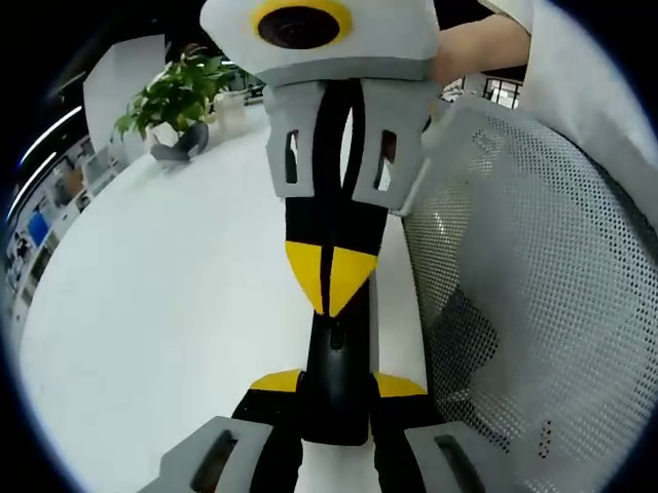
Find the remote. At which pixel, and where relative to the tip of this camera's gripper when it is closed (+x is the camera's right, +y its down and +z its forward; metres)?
[334, 354], offset (-0.001, 0.004, 0.000)

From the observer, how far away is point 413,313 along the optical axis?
0.15 metres

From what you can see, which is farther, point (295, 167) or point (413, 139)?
point (295, 167)

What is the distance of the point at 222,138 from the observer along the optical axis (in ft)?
1.53

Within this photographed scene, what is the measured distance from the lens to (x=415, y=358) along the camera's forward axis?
13.2 cm

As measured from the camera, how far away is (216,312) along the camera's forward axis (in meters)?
0.15

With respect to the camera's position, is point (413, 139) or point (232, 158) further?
point (232, 158)

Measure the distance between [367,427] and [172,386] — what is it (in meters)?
0.14

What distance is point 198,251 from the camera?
0.20 meters

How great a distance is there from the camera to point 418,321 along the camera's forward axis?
0.15m

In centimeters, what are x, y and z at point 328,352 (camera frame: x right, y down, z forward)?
(-0.7, 5.3, 12.5)

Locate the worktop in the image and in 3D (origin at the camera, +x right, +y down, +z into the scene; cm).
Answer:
(185, 298), at (-14.1, 3.0, 15.9)

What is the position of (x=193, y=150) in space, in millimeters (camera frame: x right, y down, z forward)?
(-380, -298, 409)

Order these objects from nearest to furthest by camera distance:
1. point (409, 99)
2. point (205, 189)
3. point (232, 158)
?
point (409, 99), point (205, 189), point (232, 158)

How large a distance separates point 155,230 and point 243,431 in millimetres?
310

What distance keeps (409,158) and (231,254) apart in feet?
0.59

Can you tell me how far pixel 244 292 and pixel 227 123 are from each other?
1.764ft

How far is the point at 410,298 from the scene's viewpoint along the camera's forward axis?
163 mm

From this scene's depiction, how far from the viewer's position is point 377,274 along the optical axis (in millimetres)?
178
